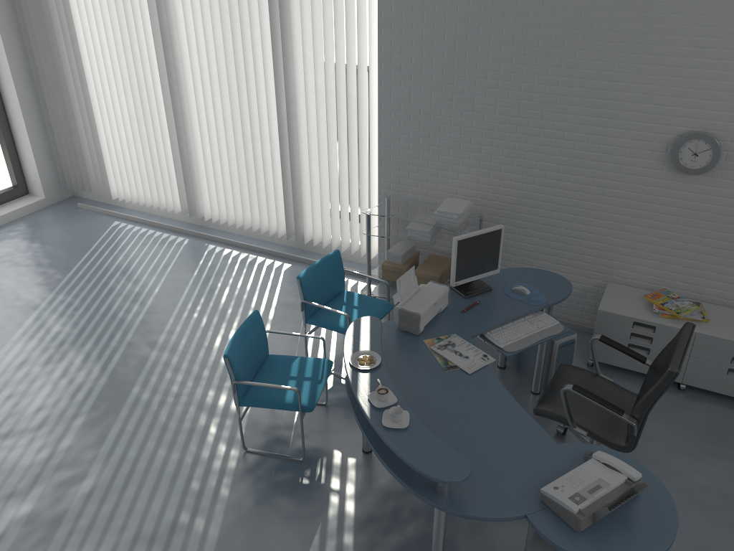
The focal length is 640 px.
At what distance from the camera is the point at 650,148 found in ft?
13.7

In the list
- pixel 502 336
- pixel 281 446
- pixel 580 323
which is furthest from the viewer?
pixel 580 323

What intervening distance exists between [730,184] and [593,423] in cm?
187

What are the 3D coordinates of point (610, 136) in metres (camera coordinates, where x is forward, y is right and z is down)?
(4.28, 1.64, -0.93)

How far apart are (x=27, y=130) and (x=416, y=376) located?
5.72 meters

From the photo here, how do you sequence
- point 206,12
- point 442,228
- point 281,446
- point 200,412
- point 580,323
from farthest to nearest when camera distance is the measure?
point 206,12, point 580,323, point 442,228, point 200,412, point 281,446

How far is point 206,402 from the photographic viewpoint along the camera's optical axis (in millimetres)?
4276

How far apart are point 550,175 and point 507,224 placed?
519 mm

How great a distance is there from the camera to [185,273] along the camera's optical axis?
586 cm

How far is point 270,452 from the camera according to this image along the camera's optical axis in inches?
152

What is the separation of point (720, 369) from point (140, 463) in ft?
12.2

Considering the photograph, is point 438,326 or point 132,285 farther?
point 132,285

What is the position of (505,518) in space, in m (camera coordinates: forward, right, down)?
(2.50, 0.55, 0.96)

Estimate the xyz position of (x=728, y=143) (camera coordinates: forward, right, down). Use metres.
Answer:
(3.97, 2.26, -0.83)

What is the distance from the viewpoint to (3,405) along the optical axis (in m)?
4.26

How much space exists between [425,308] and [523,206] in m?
1.62

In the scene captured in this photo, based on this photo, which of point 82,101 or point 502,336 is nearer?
point 502,336

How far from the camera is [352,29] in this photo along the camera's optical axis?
493 centimetres

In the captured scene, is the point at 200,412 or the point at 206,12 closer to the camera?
the point at 200,412

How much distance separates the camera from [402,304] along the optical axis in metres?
3.66

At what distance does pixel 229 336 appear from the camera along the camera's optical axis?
16.3 feet

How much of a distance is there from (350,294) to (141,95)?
10.3ft

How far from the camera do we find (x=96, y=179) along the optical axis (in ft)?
23.0
